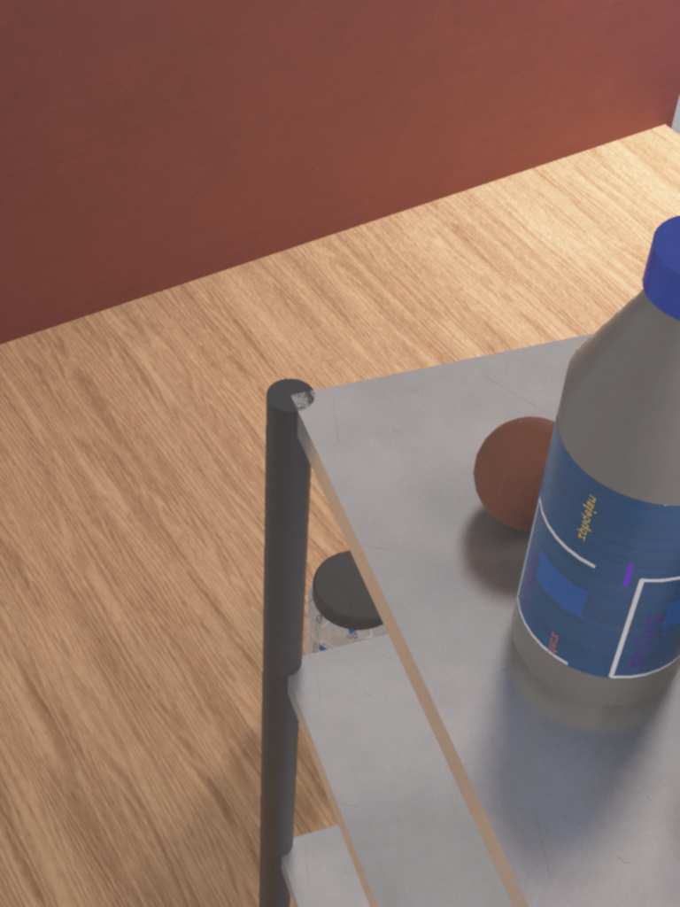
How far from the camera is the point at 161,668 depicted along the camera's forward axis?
3.582 ft

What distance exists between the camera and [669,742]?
436 millimetres

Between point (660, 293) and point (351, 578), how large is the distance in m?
0.69

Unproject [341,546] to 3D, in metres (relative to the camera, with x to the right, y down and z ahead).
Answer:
(0.001, 0.080, 1.188)

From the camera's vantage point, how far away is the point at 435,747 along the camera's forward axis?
0.63 metres

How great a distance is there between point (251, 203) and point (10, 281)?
0.26 m

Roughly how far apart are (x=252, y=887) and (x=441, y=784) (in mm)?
395

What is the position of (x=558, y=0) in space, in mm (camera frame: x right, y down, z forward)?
(227, -471, 1447)

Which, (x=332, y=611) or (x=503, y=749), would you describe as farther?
(x=332, y=611)

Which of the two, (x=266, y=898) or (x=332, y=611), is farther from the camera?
(x=332, y=611)

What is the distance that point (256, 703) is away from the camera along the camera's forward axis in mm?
1073

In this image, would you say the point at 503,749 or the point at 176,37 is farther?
the point at 176,37

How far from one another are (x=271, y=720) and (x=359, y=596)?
1.090 ft

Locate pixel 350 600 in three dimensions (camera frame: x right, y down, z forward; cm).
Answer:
(0.7, 10.7, 100.8)

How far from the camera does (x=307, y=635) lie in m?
1.05

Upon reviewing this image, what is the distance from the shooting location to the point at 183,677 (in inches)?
42.79

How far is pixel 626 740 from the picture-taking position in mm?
435

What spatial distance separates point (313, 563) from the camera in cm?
117.3

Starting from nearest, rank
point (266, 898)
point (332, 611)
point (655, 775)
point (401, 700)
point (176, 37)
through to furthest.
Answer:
point (655, 775) → point (401, 700) → point (266, 898) → point (332, 611) → point (176, 37)

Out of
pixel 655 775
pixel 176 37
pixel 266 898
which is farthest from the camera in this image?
pixel 176 37

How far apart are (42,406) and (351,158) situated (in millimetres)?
416

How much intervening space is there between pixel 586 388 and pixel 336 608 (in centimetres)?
64.4

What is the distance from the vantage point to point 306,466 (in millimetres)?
558
